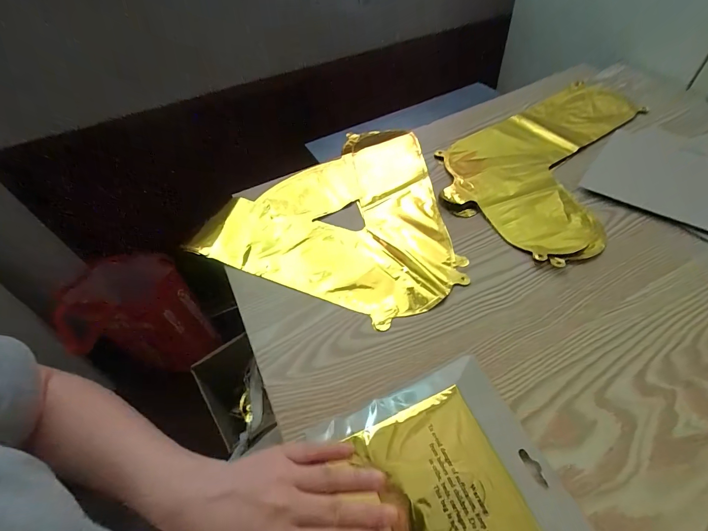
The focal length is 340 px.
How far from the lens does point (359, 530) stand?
0.772 ft

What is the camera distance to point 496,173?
1.616 feet

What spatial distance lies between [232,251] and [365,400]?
251 millimetres

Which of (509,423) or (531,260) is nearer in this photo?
(509,423)

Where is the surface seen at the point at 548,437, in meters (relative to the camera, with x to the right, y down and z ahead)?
(0.157, 0.138, 0.277)

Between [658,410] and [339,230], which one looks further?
[339,230]

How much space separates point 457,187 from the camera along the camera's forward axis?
1.554ft

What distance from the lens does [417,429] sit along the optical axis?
279 mm

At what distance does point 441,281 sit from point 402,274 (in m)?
0.044

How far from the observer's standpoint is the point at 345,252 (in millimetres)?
426

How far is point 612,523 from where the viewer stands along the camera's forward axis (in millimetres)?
239

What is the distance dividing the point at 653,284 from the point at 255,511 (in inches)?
16.86

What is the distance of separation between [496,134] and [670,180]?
0.241m

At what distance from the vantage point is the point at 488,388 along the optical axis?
0.302m

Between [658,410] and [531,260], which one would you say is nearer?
[658,410]

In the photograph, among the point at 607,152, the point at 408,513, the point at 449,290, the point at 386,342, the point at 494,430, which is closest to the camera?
the point at 408,513

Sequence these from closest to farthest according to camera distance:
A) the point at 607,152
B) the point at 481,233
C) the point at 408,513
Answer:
the point at 408,513 < the point at 481,233 < the point at 607,152

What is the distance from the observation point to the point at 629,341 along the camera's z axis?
0.326 m

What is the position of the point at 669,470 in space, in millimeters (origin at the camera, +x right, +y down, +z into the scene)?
(237, 154, 258)

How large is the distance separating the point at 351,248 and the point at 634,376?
0.304 meters

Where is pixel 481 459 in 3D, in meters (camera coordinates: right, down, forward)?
(0.099, 0.150, 0.266)

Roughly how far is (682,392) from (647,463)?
76mm

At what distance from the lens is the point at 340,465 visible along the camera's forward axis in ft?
0.872
